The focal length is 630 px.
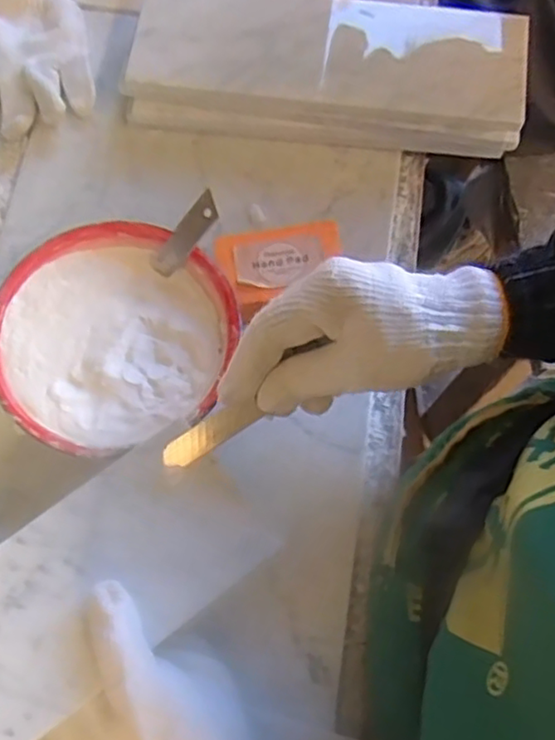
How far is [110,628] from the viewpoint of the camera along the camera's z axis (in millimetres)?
312

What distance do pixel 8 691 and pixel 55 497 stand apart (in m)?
0.14

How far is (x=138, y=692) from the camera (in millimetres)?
304

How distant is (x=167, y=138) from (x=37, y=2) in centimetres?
18.0

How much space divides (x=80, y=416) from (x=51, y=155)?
24.4 cm

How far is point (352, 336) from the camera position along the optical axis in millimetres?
343

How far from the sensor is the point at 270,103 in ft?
1.68

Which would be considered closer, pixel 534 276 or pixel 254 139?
pixel 534 276

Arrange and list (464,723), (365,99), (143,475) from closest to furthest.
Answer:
(464,723) → (143,475) → (365,99)

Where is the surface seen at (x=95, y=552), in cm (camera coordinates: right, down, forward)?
(-10.7, 10.8, 34.8)

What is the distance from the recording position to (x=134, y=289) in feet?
1.47

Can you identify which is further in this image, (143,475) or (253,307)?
(253,307)

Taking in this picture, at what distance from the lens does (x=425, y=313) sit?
333 millimetres

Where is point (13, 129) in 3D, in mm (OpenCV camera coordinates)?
(-216, -191, 525)

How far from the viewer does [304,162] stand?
0.54 metres

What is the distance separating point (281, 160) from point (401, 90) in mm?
100

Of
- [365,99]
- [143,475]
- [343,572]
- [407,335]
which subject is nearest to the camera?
[407,335]

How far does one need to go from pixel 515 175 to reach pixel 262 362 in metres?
0.52

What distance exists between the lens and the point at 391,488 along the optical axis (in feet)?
1.46

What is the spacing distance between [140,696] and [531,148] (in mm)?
701

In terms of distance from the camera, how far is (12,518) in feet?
1.35

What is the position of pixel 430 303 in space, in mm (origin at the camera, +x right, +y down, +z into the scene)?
(77, -31, 334)
